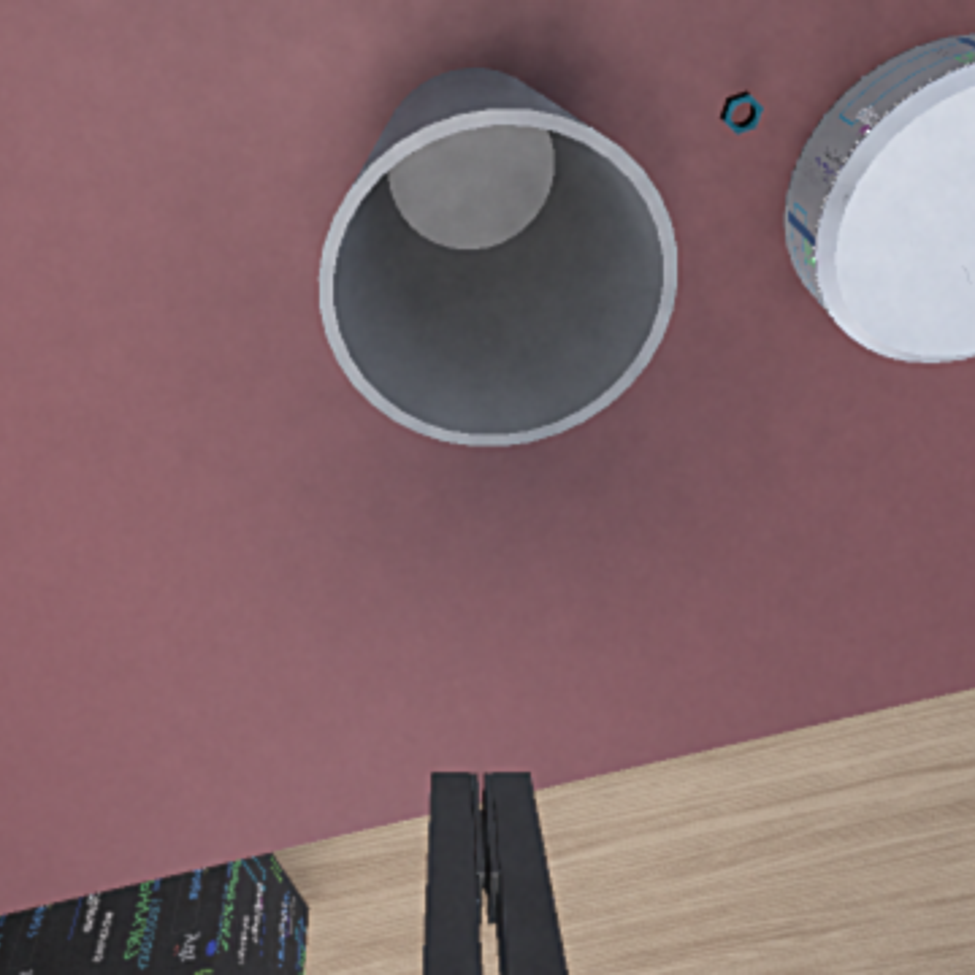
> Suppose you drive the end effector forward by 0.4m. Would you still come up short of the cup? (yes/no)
no
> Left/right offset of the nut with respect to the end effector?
right by 0.087m
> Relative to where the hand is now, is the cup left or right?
right
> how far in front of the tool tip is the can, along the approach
around 0.171m
